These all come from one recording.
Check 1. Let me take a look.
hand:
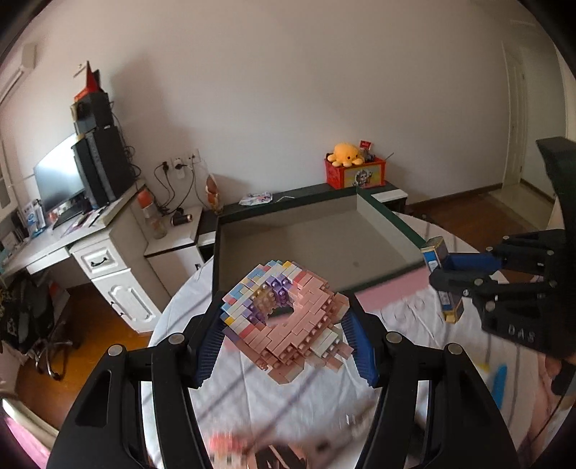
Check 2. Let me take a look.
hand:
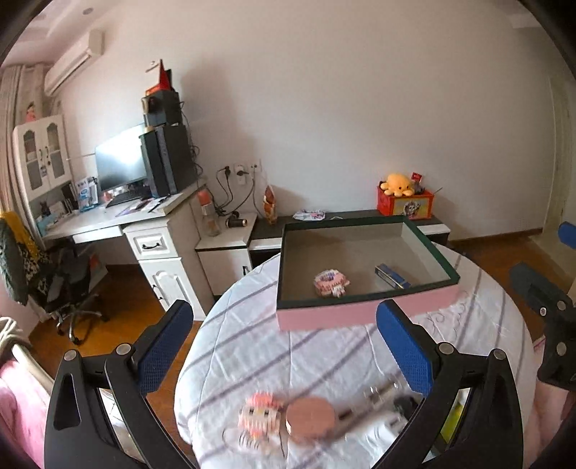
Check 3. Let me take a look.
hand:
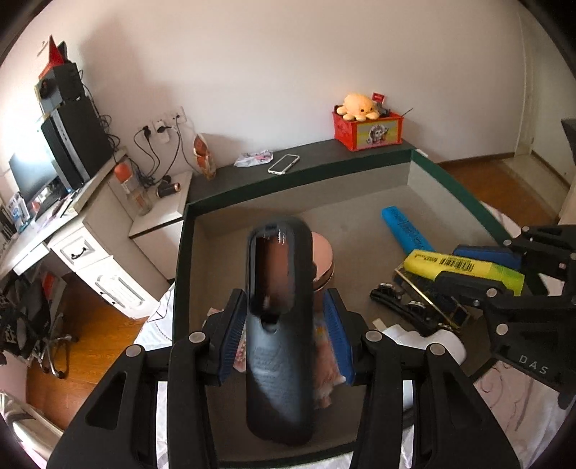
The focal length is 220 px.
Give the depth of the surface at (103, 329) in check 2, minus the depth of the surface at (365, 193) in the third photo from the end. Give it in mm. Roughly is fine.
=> 736
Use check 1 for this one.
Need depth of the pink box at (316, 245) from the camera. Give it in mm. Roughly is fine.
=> 367
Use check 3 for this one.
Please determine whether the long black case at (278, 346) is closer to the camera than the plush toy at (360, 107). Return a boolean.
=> true
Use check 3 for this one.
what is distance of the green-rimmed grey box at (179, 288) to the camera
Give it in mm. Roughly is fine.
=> 153
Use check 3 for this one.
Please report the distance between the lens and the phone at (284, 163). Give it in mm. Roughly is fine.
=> 976
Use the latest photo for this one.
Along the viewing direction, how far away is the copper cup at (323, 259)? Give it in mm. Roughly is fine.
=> 143
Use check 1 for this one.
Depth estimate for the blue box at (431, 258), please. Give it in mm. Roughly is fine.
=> 146
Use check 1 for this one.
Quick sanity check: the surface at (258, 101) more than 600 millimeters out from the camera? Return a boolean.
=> true
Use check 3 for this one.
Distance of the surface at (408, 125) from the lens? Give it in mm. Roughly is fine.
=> 1127
